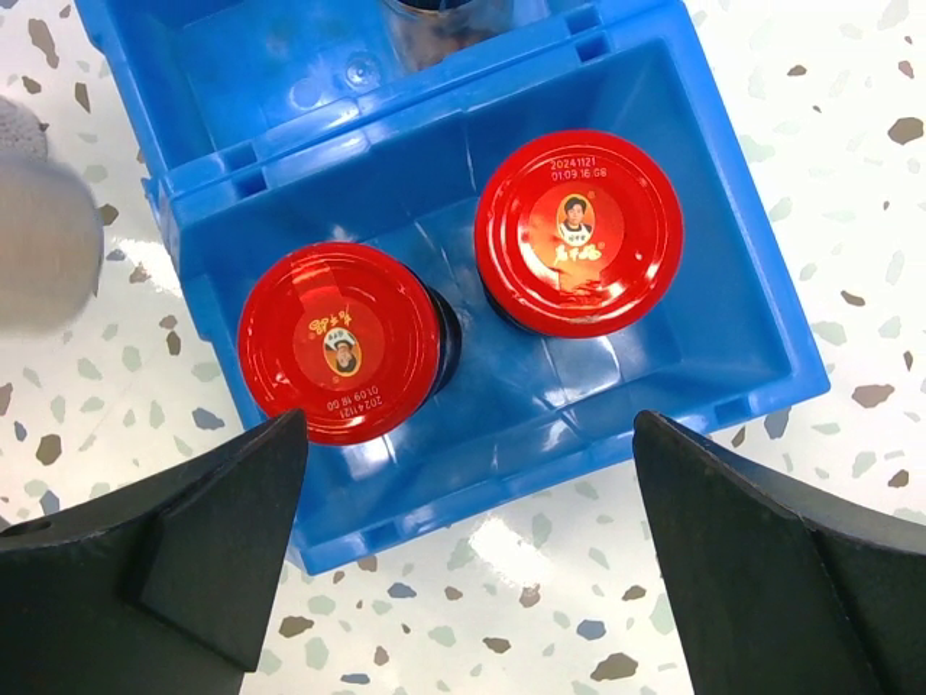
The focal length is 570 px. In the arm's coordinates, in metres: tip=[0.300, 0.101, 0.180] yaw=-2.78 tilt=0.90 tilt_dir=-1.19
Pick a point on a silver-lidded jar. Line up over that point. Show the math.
Silver-lidded jar: at (431, 29)
Where the gripper would land: (482, 397)
Error right in the picture ≈ -0.020 m
Error up in the picture ≈ 0.160 m
Picture right, in the arm's axes = (cos(yaw), sin(yaw)) = (cos(-2.78), sin(-2.78)) = (-0.935, -0.354)
Picture up, in the arm's axes = (-sin(yaw), cos(yaw)) = (0.354, -0.935)
Move = error right × picture right + error up × picture up = -0.020 × (-0.935, -0.354) + 0.160 × (0.354, -0.935) = (0.075, -0.143) m
New position = tip + move = (0.300, 0.101) + (0.075, -0.143) = (0.375, -0.042) m
Length of the move = √(0.075² + (-0.143)²) = 0.161 m
Lined up before moving (within 0.02 m)? 0.161 ≥ 0.02, so no
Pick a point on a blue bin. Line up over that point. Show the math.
Blue bin: at (384, 167)
Where the gripper would land: (482, 397)
Error right in the picture ≈ -0.037 m
Error up in the picture ≈ 0.095 m
Picture right, in the arm's axes = (cos(yaw), sin(yaw)) = (cos(-2.78), sin(-2.78)) = (-0.935, -0.354)
Picture up, in the arm's axes = (-sin(yaw), cos(yaw)) = (0.354, -0.935)
Move = error right × picture right + error up × picture up = -0.037 × (-0.935, -0.354) + 0.095 × (0.354, -0.935) = (0.068, -0.076) m
New position = tip + move = (0.300, 0.101) + (0.068, -0.076) = (0.368, 0.025) m
Length of the move = √(0.068² + (-0.076)²) = 0.102 m
Lined up before moving (within 0.02 m)? 0.102 ≥ 0.02, so no
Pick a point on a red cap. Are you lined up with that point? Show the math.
Red cap: at (580, 213)
Where the gripper would land: (482, 397)
Error right in the picture ≈ 0.033 m
Error up in the picture ≈ 0.062 m
Picture right, in the arm's axes = (cos(yaw), sin(yaw)) = (cos(-2.78), sin(-2.78)) = (-0.935, -0.354)
Picture up, in the arm's axes = (-sin(yaw), cos(yaw)) = (0.354, -0.935)
Move = error right × picture right + error up × picture up = 0.033 × (-0.935, -0.354) + 0.062 × (0.354, -0.935) = (-0.009, -0.070) m
New position = tip + move = (0.300, 0.101) + (-0.009, -0.070) = (0.291, 0.031) m
Length of the move = √((-0.009)² + (-0.070)²) = 0.071 m
Lined up (within 0.02 m)? 0.071 ≥ 0.02, so no
